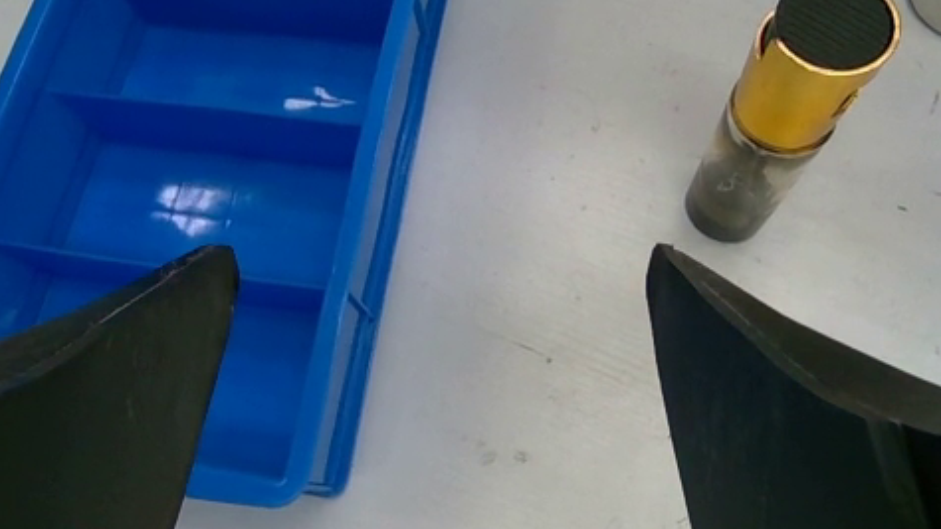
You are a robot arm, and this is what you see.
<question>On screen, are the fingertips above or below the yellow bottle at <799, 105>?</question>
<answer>Below</answer>
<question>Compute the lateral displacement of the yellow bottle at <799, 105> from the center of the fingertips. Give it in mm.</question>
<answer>Right 121mm</answer>
